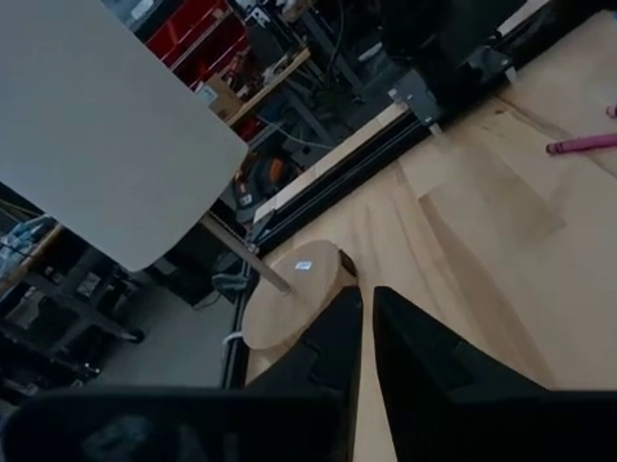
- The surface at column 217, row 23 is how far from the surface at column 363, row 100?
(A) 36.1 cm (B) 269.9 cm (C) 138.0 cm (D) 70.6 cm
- (C) 138.0 cm
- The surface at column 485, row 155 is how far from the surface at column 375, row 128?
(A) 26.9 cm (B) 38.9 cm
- (A) 26.9 cm
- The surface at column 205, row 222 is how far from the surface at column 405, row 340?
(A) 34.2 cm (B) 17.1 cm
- (A) 34.2 cm
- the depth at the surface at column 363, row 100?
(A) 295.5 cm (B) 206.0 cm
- (A) 295.5 cm
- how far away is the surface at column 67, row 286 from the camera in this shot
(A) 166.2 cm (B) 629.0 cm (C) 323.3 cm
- (C) 323.3 cm
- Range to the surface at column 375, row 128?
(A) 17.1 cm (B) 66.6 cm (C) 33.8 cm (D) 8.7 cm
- (B) 66.6 cm
